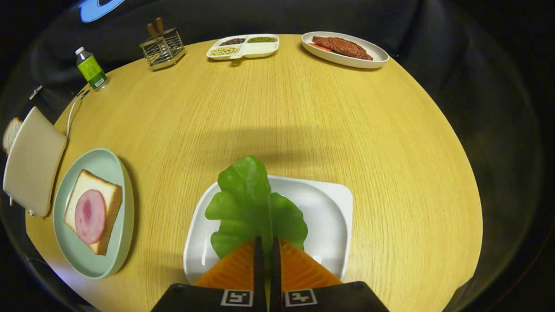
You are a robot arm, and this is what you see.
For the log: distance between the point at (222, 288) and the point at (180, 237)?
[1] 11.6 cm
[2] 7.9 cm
[1]
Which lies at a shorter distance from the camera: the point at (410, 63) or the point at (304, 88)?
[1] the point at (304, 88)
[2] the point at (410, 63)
[1]
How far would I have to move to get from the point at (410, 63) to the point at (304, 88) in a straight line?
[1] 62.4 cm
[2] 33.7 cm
[1]
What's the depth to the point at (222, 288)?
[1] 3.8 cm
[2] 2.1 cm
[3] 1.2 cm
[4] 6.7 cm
[4]
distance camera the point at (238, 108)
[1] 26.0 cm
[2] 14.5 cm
[1]
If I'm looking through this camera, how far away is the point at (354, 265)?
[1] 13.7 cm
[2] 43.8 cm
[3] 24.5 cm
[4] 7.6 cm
[1]
